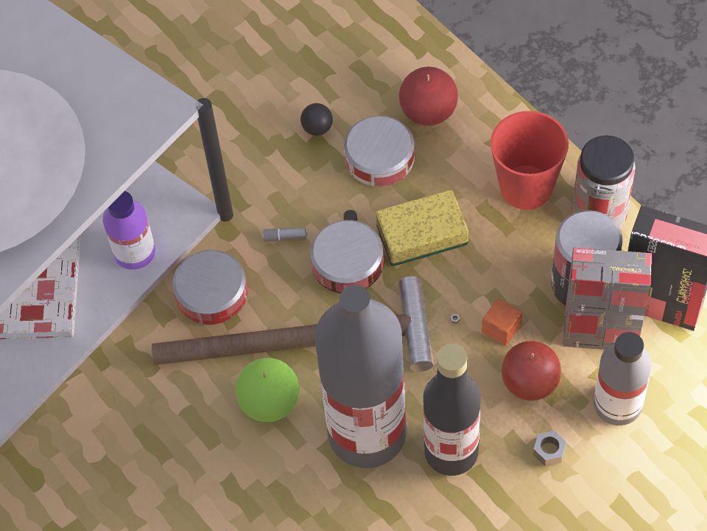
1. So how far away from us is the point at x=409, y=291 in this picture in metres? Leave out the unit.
2.07
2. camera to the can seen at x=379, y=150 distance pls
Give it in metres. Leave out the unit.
2.15
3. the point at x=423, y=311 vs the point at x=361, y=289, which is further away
point at x=423, y=311
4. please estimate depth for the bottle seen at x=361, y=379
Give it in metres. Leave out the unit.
1.80
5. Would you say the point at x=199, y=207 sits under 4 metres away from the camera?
Yes
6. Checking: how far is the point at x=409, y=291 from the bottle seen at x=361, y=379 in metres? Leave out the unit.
0.29
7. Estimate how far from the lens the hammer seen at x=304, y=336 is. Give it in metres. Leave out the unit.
2.05
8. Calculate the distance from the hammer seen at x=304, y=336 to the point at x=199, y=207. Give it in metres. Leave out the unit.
0.22
